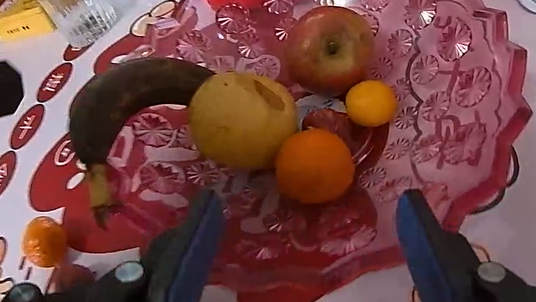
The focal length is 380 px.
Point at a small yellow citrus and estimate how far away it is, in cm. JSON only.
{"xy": [370, 104], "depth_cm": 25.0}
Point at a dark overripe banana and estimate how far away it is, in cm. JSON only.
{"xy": [132, 97], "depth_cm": 22.2}
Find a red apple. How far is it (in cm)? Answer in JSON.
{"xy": [330, 49], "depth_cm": 25.7}
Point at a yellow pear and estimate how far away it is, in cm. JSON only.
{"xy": [242, 119], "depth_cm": 21.2}
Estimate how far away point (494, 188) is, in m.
0.153
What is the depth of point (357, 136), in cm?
26.3
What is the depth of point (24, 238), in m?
0.220
